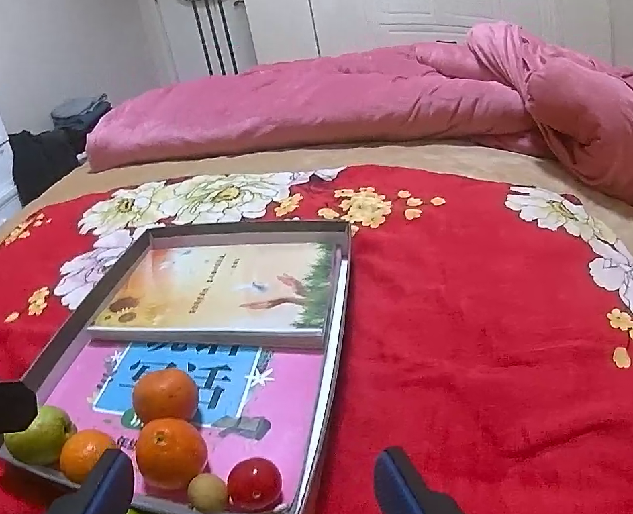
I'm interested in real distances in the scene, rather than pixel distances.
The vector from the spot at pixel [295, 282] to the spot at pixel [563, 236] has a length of 11 inches.
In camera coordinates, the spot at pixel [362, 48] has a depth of 95 inches.
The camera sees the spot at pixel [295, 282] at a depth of 14 inches.
